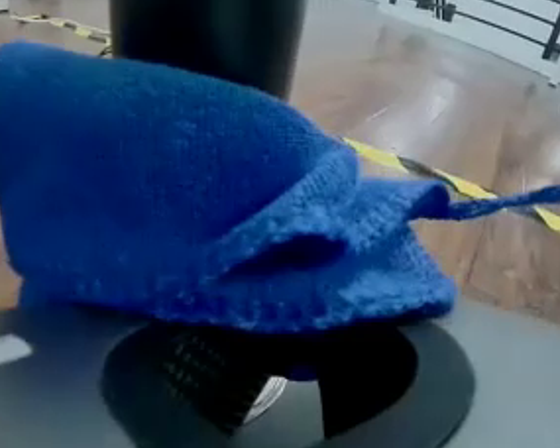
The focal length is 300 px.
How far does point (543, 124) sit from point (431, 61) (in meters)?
0.54

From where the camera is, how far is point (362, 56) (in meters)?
0.91

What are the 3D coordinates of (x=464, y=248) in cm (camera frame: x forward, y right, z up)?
(35.7, 23.4, -4.4)

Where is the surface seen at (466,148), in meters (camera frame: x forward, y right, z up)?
(0.544, 0.394, 0.136)

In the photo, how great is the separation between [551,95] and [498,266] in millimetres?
1553

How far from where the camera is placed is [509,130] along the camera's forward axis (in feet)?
2.14

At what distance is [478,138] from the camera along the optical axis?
58.6 cm

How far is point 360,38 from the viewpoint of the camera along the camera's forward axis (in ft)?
3.66

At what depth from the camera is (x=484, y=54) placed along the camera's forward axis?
62.68 inches

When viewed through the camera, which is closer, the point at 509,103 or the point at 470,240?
the point at 470,240

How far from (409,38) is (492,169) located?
135.4 centimetres

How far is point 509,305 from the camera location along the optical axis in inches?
11.80

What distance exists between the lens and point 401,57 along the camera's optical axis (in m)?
0.99

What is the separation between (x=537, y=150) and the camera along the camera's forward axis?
0.60 metres

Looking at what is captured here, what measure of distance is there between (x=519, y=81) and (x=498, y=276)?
1.54 meters

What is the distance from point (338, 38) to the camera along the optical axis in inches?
41.18

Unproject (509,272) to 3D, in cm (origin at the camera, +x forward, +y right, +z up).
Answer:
(33.3, 28.6, -8.1)

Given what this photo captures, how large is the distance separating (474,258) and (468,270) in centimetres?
2.4

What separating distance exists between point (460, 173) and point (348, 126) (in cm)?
22.4
